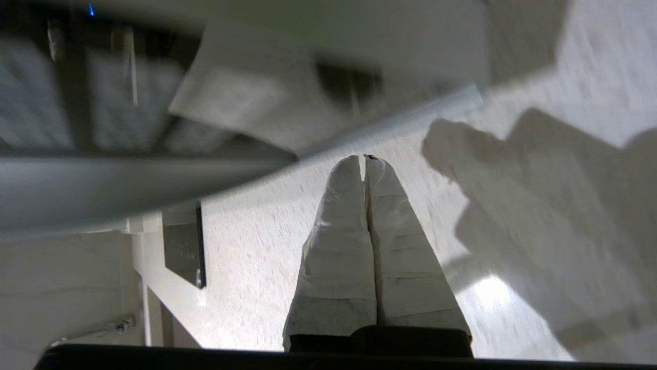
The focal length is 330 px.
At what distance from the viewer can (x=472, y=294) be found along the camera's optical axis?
0.474 ft

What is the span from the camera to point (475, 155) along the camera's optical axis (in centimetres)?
13.8

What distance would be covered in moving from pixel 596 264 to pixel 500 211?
35 millimetres

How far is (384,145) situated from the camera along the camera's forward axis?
179 millimetres

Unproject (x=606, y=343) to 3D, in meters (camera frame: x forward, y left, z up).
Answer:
(0.107, -0.091, -0.052)

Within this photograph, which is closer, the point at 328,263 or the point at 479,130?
the point at 328,263

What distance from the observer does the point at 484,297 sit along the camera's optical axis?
14.0cm

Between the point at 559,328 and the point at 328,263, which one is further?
the point at 559,328

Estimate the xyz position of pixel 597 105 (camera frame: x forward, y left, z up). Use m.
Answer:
(0.104, -0.085, 0.026)

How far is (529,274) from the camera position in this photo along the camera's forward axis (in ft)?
0.41

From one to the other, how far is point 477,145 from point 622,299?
71 mm

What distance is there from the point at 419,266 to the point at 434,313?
0.01m

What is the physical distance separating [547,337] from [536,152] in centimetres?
6.9

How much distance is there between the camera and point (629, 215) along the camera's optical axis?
0.10 meters

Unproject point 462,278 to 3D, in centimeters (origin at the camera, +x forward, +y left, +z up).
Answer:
(14.8, -6.0, -4.2)

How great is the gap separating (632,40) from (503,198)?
0.06m

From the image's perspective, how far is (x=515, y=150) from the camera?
12.5 cm

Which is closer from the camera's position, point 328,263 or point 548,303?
point 328,263

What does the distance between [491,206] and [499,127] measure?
1.26 inches

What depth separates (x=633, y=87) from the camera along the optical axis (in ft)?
0.32

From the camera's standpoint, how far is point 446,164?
0.491 feet
